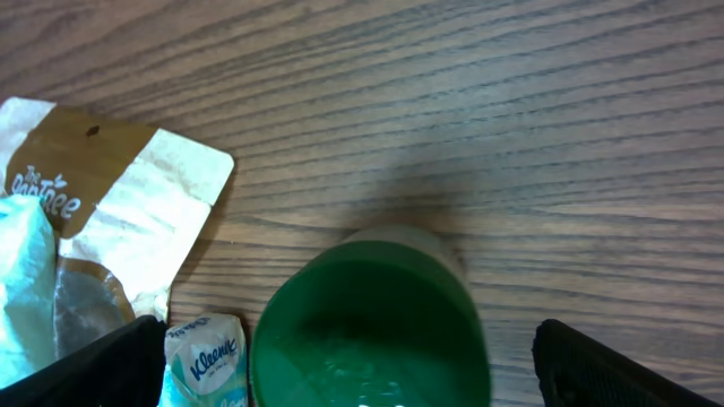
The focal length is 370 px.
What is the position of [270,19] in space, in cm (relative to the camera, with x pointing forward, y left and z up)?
(18.4, 4.4, 9.2)

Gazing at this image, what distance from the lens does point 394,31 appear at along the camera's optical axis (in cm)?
17.2

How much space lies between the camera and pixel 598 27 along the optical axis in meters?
0.155

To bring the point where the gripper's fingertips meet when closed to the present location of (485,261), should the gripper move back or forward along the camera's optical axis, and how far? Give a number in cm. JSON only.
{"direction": "forward", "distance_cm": 7.4}

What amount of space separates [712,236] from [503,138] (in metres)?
0.093

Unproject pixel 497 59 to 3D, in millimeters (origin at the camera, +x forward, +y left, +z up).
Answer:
(164, -62, 64)

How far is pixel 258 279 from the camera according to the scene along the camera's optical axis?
0.192 meters

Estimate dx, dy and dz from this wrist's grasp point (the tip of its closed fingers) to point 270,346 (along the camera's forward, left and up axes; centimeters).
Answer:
(0.1, 2.3, -0.3)

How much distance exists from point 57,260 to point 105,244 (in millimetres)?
19

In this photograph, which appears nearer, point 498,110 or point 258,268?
point 498,110

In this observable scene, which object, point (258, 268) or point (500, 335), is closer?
point (500, 335)

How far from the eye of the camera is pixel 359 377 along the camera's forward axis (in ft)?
0.300

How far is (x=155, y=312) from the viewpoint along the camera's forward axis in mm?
199

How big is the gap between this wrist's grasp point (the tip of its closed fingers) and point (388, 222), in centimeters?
8.7

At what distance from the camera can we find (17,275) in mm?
147

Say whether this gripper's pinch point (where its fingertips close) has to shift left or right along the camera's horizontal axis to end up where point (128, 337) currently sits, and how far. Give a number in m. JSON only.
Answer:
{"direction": "left", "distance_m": 0.051}

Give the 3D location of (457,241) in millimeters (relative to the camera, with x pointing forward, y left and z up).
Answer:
(171, -46, -18)

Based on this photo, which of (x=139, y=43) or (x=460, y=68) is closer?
(x=460, y=68)

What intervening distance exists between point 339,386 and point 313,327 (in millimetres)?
17

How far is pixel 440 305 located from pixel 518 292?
94mm

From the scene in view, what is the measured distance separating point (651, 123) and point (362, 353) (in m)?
0.154

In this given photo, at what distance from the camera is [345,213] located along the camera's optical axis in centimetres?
18.1

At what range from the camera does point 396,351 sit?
0.090 meters

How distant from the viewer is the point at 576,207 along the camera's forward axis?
0.526 ft

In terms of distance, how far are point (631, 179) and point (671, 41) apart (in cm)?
5.8
